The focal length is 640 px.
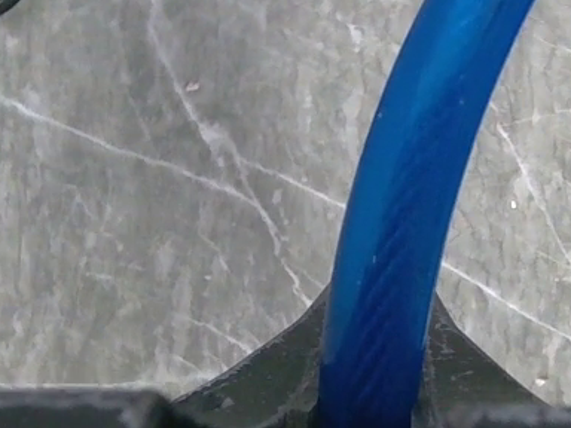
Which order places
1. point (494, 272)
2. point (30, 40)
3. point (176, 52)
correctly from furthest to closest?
1. point (30, 40)
2. point (176, 52)
3. point (494, 272)

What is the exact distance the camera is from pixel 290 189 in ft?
1.26

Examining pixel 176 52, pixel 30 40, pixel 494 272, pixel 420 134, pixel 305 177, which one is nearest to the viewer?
pixel 420 134

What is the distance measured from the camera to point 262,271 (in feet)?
1.26

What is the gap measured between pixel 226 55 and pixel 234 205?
91mm

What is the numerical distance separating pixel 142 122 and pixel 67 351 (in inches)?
5.65

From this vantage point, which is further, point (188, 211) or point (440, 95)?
point (188, 211)

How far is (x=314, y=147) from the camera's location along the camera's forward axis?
0.38 meters

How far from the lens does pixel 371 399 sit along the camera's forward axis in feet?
0.26

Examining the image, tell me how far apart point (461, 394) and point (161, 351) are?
338 mm

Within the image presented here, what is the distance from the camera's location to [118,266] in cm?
40.9

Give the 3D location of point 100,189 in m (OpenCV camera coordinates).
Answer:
(-0.108, -0.015, 0.415)

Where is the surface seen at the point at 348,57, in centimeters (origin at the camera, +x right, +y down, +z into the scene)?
(3.8, -9.3, 37.9)

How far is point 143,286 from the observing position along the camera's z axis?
1.323ft

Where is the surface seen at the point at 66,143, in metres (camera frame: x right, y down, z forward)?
(-0.130, -0.043, 0.424)

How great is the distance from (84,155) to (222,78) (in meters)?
0.10

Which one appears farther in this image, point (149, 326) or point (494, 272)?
point (149, 326)

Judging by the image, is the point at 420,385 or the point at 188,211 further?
the point at 188,211

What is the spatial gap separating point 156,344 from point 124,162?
11.0 centimetres

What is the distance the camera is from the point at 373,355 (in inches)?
3.11

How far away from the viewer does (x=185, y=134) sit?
403 millimetres

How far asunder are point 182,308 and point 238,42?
16.2 centimetres

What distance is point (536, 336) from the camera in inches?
13.31
